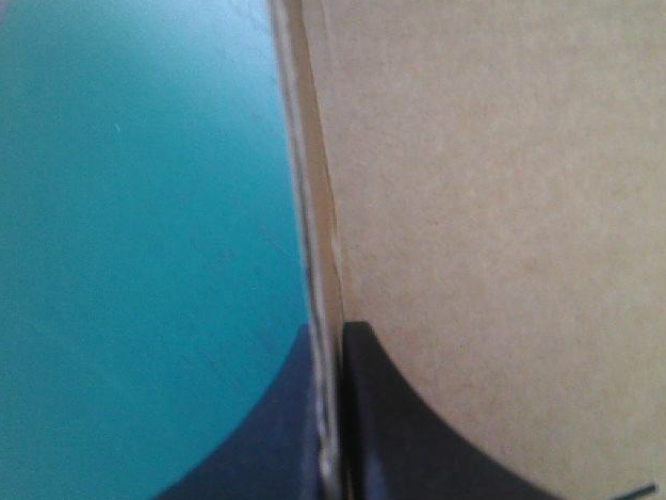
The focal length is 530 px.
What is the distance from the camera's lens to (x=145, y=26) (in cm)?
36.4

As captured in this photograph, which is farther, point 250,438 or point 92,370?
point 92,370

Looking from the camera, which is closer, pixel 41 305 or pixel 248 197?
pixel 248 197

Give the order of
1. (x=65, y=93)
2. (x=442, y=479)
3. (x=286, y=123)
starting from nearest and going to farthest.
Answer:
(x=442, y=479)
(x=286, y=123)
(x=65, y=93)

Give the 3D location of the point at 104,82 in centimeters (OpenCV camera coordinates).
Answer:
(-16.6, -12.2, 38.0)

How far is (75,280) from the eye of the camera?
39.4cm

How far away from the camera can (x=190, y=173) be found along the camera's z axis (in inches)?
13.85

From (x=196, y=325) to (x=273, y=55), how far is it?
18.1 cm

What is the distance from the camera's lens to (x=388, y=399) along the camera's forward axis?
85mm

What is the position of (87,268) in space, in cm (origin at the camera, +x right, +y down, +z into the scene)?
(-17.9, 1.3, 38.8)

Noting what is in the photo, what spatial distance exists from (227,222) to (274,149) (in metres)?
0.057

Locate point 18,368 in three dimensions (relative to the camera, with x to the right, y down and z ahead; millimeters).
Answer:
(-247, 93, 422)

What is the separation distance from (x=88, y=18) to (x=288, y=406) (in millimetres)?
401

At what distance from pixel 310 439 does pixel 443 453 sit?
1.8 cm

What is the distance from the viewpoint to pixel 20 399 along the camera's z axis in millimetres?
423

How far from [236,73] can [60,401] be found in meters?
0.277

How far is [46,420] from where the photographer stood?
412 millimetres

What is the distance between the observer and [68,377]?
1.313 ft

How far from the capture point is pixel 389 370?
9.2 cm

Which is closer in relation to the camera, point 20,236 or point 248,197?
point 248,197

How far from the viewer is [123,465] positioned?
38.2cm

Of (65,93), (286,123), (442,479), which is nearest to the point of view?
(442,479)

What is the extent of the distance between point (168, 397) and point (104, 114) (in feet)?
0.672
